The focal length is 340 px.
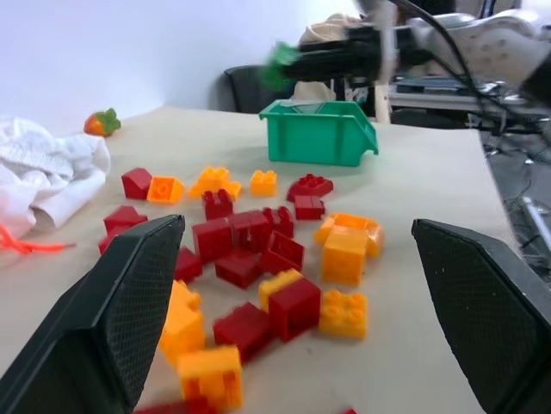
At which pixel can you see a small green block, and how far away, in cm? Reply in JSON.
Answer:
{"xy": [280, 58], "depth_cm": 33.8}

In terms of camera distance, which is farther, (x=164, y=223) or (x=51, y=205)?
(x=51, y=205)

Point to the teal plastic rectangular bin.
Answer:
(318, 131)

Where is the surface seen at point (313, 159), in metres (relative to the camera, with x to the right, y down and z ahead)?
(0.062, -0.078, 0.551)

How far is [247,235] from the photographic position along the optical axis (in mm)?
301

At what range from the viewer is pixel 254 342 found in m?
0.211

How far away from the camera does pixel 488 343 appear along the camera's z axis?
6.8cm

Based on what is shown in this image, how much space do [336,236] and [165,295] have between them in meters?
0.221

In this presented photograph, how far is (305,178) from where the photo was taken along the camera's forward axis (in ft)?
1.457

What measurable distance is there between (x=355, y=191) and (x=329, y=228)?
149mm

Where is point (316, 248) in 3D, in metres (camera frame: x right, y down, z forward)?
(0.040, 0.040, 0.333)

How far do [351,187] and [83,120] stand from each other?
576 millimetres

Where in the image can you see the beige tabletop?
(413, 181)

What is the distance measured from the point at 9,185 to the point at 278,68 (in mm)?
279

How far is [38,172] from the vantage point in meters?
0.354

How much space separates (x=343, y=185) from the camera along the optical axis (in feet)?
1.570

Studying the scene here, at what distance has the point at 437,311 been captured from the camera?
0.088 metres

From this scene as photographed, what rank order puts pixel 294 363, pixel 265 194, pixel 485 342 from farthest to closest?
1. pixel 265 194
2. pixel 294 363
3. pixel 485 342

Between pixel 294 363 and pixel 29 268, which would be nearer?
pixel 294 363

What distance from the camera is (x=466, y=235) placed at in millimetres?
79

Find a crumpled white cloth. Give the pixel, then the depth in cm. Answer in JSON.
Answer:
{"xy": [43, 177], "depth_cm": 35.3}
